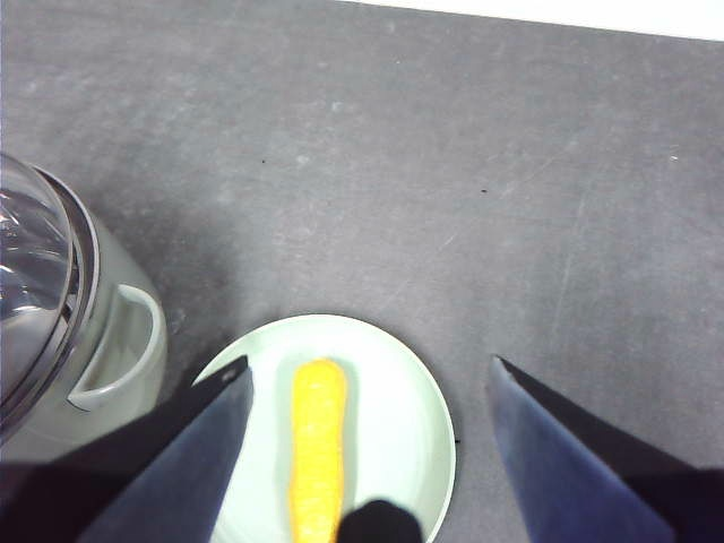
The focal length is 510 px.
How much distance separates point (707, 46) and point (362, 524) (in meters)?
0.666

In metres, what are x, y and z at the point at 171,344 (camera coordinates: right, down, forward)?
(-0.163, 0.061, 0.418)

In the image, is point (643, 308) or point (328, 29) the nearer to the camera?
point (643, 308)

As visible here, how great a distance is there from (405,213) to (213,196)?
0.616 ft

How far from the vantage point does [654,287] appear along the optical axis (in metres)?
0.446

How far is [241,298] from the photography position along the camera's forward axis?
44.0cm

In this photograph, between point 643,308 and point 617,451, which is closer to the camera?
point 617,451

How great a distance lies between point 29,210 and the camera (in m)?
0.360

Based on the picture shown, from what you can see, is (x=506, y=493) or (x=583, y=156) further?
(x=583, y=156)

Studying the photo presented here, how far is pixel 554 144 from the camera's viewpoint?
533mm

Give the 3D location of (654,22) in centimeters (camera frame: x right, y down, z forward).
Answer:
(34.3, -30.1, 61.9)

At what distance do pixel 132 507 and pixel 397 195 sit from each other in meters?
0.441

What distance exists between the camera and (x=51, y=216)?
0.346 m

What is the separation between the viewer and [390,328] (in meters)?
0.426

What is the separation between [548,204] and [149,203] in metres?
0.383

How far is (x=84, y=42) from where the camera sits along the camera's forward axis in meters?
0.619

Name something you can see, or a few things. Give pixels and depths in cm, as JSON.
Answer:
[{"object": "corn", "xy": [319, 447], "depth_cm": 33.8}, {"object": "pale green plate", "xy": [413, 417], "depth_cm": 38.0}]

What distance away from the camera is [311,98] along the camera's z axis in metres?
0.569
